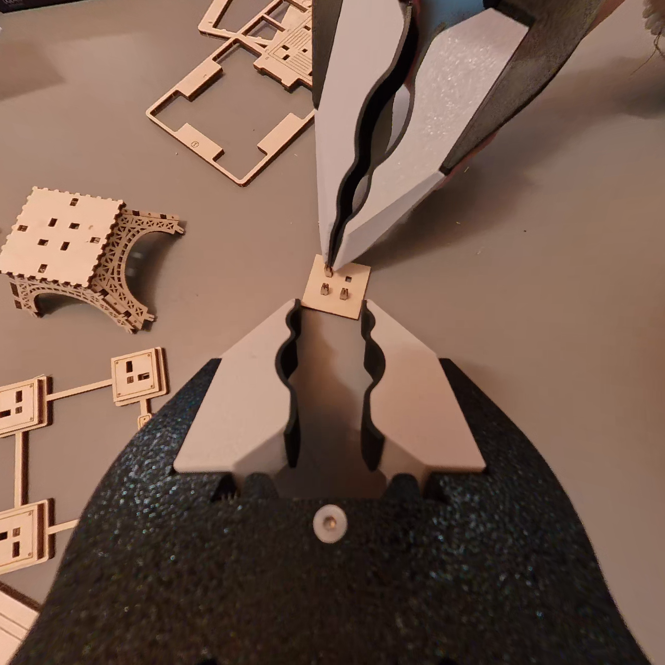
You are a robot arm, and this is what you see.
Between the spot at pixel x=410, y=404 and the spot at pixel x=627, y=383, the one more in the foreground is the spot at pixel x=410, y=404.
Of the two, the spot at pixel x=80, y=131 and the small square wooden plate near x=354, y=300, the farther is the spot at pixel x=80, y=131.
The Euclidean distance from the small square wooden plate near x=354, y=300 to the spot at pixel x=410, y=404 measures 3.3 in.
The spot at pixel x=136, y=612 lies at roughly 1.6 in from the camera.
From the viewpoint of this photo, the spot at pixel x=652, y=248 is 6.3 in away.
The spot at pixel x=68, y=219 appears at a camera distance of 5.3 in.
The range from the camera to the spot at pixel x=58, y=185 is 6.9 in.
